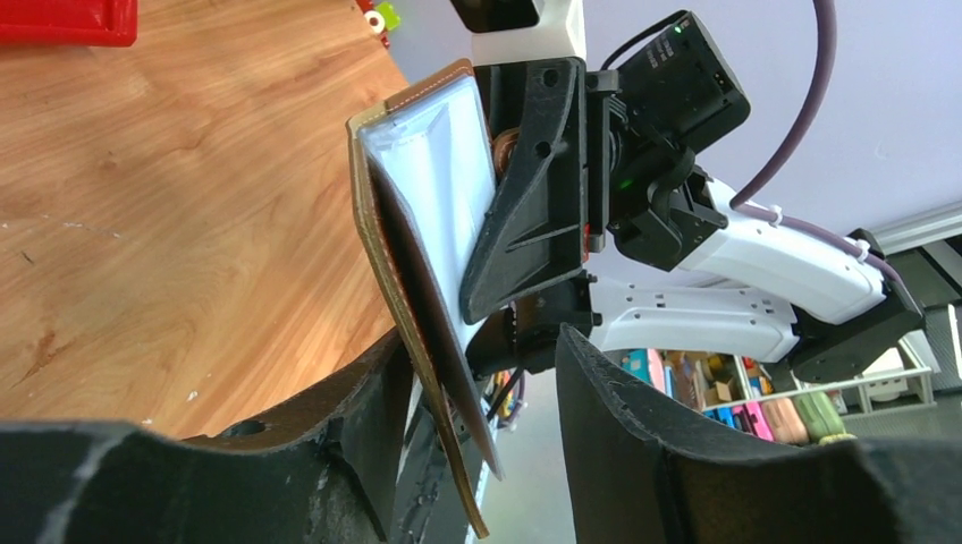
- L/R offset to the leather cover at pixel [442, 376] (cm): left: 1.2
